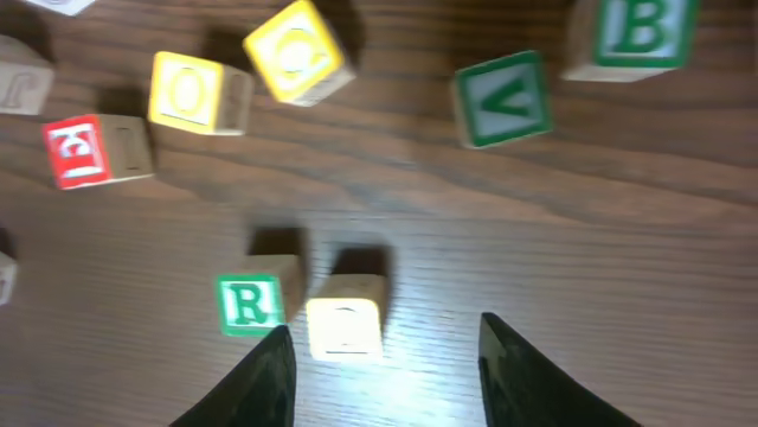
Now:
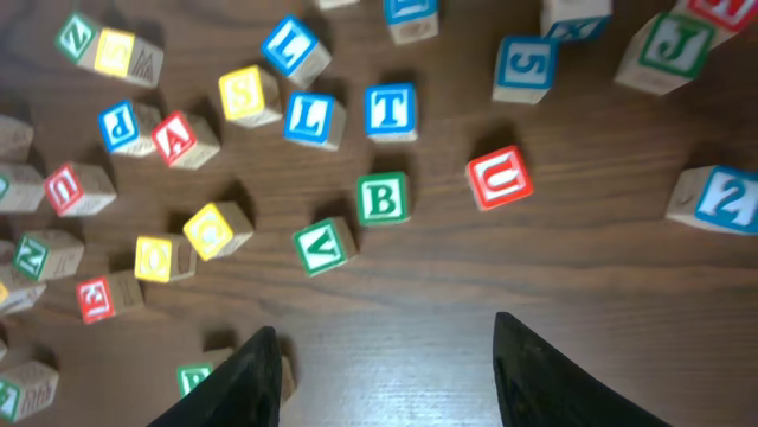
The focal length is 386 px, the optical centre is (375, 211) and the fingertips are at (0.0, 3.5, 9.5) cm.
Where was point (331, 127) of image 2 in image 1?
out of view
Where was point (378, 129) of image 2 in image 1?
out of view
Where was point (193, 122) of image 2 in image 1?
out of view
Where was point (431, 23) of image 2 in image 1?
out of view
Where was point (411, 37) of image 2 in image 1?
out of view
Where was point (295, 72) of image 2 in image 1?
out of view
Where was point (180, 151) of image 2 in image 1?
out of view
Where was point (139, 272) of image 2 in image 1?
[157, 113]
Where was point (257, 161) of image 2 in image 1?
out of view
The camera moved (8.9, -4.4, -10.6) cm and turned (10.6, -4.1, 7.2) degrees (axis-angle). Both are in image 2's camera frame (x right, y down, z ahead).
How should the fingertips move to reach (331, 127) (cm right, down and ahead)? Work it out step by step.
Same point in image 1: out of view, so can't triangulate
Depth by eye: about 24.7 cm
Right of the camera = (x - centre x) * depth / focal length = (331 - 375) * 24.7 / 386 = -2.8 cm
Down from the camera = (y - centre y) * depth / focal length = (127 - 211) * 24.7 / 386 = -5.4 cm
From the fingertips = (right, down, depth) - fingertips = (-2.8, -5.4, 24.7) - (0.0, 3.5, 9.5) = (-2.8, -8.9, 15.2) cm
If I closed now, would that point be between the fingertips? no
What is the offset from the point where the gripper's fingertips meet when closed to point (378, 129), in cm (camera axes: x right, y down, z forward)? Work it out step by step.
Same point in image 1: out of view, so can't triangulate
Depth by eye: about 23.8 cm
Right of the camera = (x - centre x) * depth / focal length = (378 - 375) * 23.8 / 386 = 0.2 cm
Down from the camera = (y - centre y) * depth / focal length = (129 - 211) * 23.8 / 386 = -5.1 cm
From the fingertips = (right, down, depth) - fingertips = (0.2, -5.1, 23.8) - (0.0, 3.5, 9.5) = (0.2, -8.6, 14.3) cm
If I closed now, would that point be between the fingertips? no
